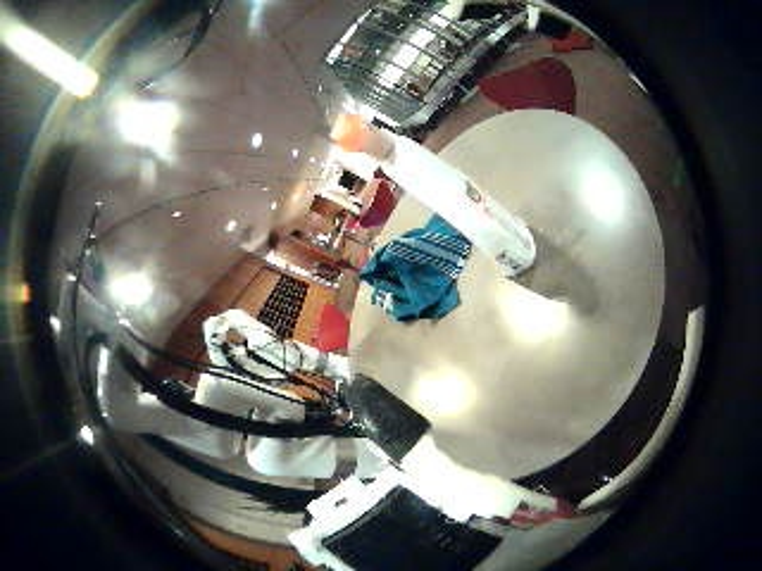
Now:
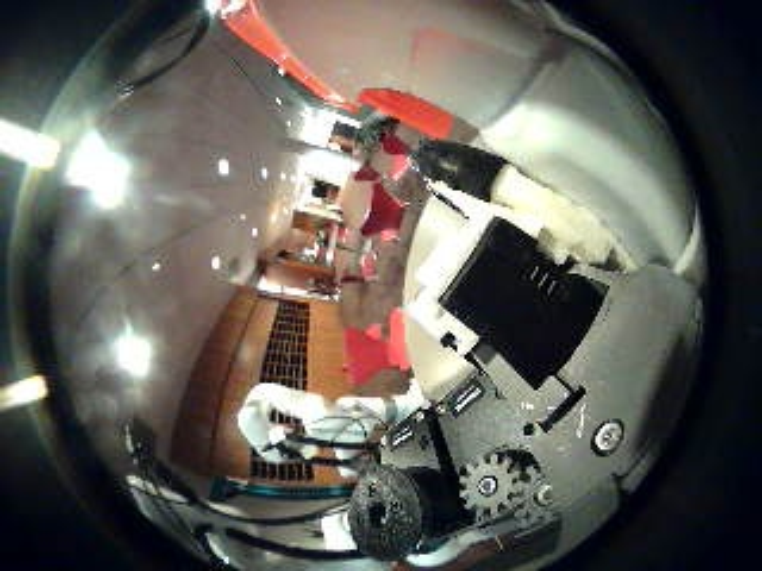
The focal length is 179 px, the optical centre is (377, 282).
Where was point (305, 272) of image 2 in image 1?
[313, 255]
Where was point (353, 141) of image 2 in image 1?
hidden
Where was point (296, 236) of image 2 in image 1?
[313, 220]
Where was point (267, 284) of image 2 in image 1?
[274, 257]
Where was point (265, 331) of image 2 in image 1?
[261, 299]
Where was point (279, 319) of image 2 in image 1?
[277, 292]
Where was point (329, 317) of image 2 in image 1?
[324, 301]
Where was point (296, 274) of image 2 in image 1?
[304, 255]
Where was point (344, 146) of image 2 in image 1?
hidden
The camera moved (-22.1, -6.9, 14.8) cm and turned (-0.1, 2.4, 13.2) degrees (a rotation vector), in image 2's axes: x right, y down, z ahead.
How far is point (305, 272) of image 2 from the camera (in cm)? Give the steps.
Match in image 1: (313, 255)
Lens distortion: small
Corrected for the turn = (313, 255) rotated by (0.1, -2.4, -13.2) degrees = (300, 271)
Shift in x = 300 - 305 = -5 px, too small to triangulate
Depth: about 467.8 cm
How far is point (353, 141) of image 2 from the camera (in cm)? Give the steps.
Match in image 1: hidden, so can't triangulate
Depth: about 408.5 cm
